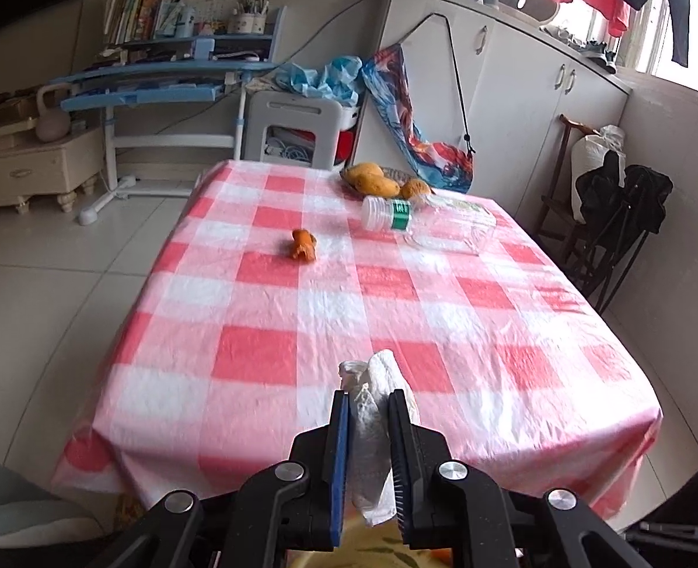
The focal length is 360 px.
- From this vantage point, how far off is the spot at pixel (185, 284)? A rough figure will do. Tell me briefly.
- Close to 28 cm.
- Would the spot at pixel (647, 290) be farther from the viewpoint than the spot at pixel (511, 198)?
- Nope.
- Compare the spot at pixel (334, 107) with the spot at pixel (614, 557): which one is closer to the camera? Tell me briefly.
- That's the spot at pixel (614, 557).
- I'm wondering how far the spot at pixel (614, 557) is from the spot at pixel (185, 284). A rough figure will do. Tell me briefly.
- Just about 31 cm.
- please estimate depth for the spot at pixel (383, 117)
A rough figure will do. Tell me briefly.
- 121 cm, roughly.
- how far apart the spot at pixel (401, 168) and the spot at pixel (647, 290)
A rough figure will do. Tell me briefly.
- That's roughly 114 cm.
